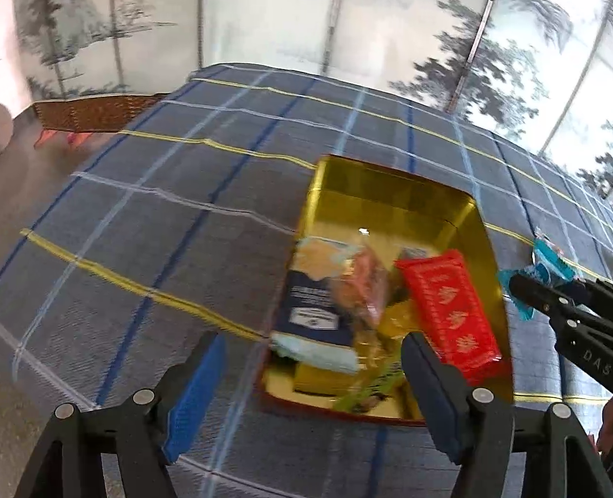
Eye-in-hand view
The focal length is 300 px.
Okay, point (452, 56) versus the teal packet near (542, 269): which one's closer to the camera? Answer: The teal packet near (542, 269), I think.
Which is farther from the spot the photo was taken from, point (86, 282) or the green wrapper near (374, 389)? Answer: The more distant is point (86, 282).
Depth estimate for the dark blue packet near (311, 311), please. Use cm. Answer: Depth: 19.6 centimetres.
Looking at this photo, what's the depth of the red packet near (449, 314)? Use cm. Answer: I'd say 18.9 centimetres.
